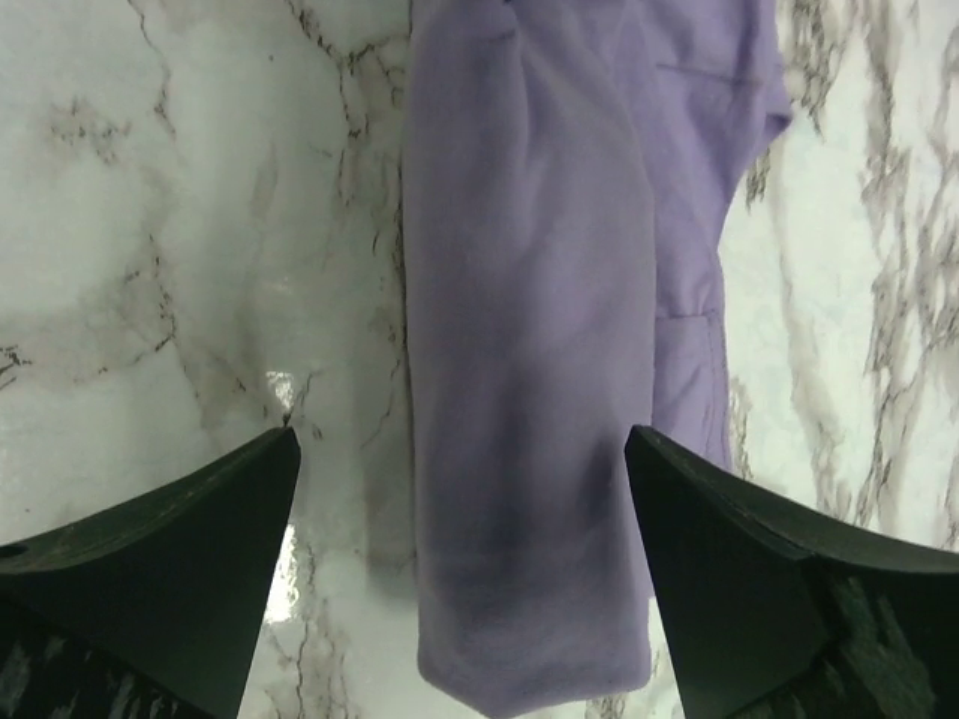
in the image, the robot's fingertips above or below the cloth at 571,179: Below.
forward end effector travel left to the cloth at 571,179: 5.0cm.
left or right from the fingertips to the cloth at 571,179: Right.
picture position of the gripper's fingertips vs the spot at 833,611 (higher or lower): Higher.
